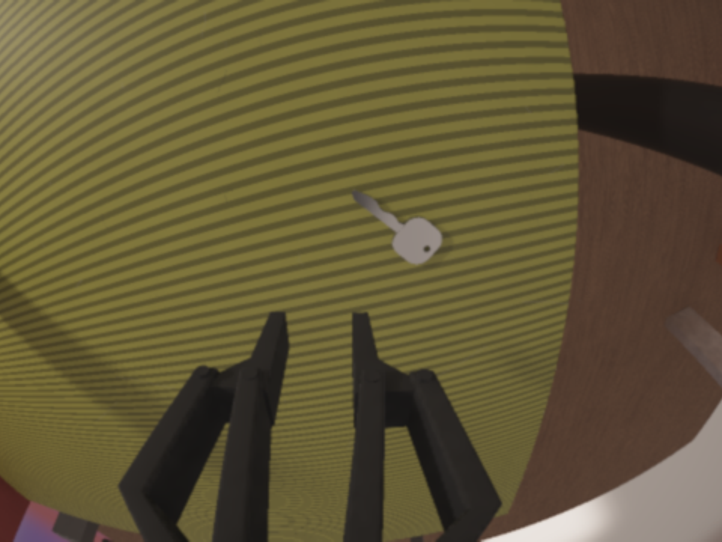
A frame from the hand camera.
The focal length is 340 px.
In this image, the depth of the key seen at (405, 232) is roughly 17.4 centimeters.
In this image, the depth of the spot at pixel (603, 50) is roughly 84.7 centimeters.
In this image, the depth of the spot at pixel (566, 258) is roughly 19.2 centimeters.
In this image, the depth of the spot at pixel (692, 213) is roughly 117.8 centimeters.
In this image, the depth of the spot at pixel (277, 401) is roughly 10.4 centimeters.
In this image, the depth of the spot at pixel (161, 119) is roughly 13.9 centimeters.
The estimated distance from the spot at pixel (566, 258) to the key seen at (405, 232) is 11.1 centimeters.
